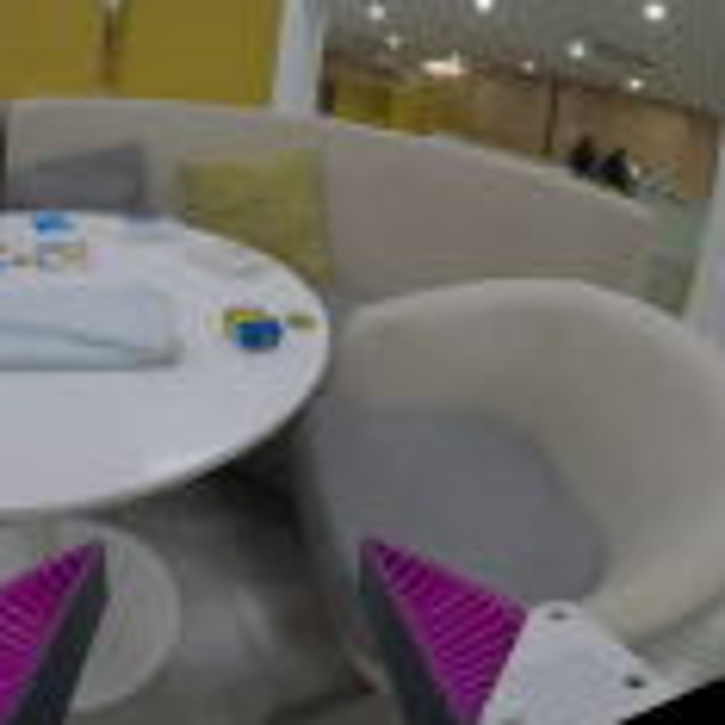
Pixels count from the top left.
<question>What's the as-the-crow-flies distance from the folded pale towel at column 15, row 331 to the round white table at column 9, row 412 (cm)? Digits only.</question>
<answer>12.7</answer>
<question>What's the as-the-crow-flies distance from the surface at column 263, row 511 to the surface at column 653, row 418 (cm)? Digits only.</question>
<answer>94.5</answer>
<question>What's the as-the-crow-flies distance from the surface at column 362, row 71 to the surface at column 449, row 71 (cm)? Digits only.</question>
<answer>184.7</answer>
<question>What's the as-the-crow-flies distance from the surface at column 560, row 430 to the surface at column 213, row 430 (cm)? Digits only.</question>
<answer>67.6</answer>
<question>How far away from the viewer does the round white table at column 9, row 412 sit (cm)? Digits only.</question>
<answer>38.3</answer>
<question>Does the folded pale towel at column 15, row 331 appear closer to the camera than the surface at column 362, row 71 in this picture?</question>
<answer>yes</answer>
